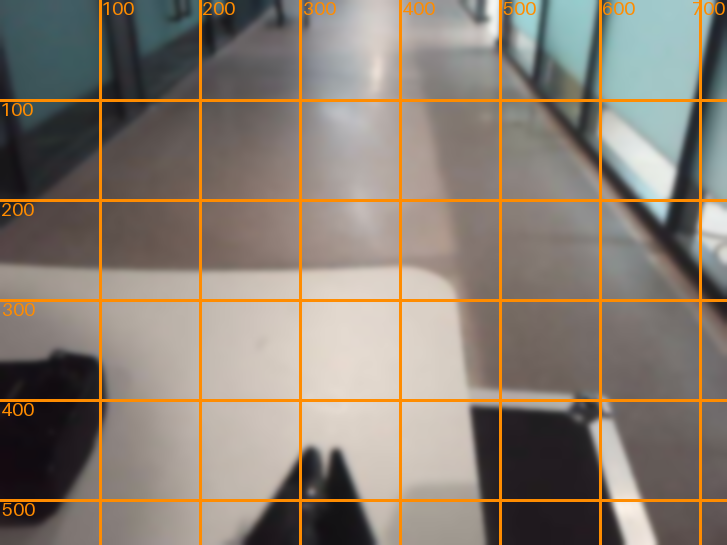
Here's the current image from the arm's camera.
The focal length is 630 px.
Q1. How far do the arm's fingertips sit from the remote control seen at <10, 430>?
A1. The straight-line distance between the gripper tips and the remote control seen at <10, 430> is 0.355 metres.

